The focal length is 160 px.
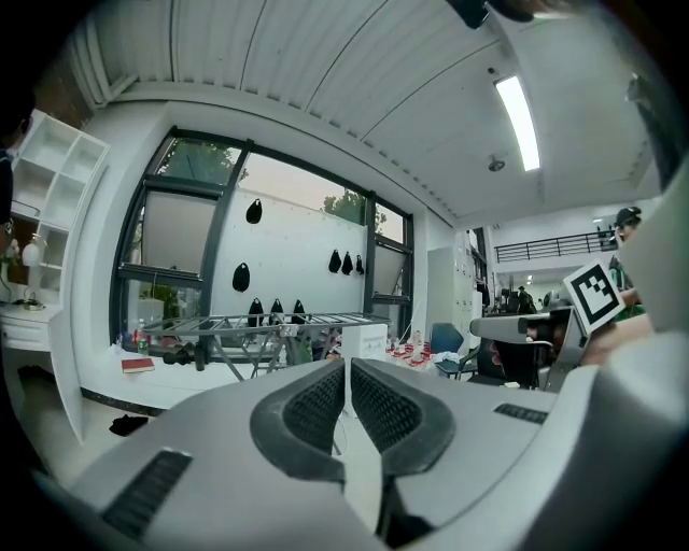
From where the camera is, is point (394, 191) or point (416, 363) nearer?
point (416, 363)

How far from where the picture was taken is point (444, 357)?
4.948 feet

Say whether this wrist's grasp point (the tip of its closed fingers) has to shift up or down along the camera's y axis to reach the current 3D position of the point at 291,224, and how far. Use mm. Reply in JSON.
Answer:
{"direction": "up", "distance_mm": 619}

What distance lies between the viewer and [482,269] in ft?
18.760

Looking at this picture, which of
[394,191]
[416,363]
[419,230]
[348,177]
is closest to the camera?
[416,363]

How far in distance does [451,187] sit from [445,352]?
2.540 metres

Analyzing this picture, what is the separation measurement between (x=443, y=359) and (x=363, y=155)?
2.550 m

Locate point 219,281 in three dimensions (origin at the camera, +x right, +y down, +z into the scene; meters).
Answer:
(-1.147, 0.033, 1.221)

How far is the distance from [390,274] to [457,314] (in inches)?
44.70

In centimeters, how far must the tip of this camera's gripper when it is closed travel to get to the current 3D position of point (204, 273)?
154.9

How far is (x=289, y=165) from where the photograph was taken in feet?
5.414

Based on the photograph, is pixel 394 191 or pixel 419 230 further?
pixel 419 230

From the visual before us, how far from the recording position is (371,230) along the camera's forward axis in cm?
214.1

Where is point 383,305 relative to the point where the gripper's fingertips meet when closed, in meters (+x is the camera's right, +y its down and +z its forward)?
(0.523, 0.362, 2.296)

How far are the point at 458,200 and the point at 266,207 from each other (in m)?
3.188

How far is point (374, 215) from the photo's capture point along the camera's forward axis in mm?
2200

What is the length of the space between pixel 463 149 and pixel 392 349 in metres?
2.677

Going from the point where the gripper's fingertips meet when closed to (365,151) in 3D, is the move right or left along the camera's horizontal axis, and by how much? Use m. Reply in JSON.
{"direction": "right", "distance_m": 0.203}

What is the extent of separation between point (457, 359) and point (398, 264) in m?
1.602

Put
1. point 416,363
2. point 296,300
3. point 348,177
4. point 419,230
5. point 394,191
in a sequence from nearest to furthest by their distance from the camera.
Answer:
1. point 416,363
2. point 296,300
3. point 348,177
4. point 394,191
5. point 419,230

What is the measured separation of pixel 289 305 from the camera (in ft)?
5.144

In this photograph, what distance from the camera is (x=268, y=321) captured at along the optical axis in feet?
4.749

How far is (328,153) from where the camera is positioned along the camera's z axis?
1602 mm

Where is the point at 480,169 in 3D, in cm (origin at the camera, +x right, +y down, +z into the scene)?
(192.6, -158.3, 172.3)

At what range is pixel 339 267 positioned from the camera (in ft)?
6.290

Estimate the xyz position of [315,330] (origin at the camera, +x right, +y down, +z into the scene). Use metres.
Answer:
(-0.397, 0.650, 1.908)

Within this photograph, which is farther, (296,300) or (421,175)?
(421,175)
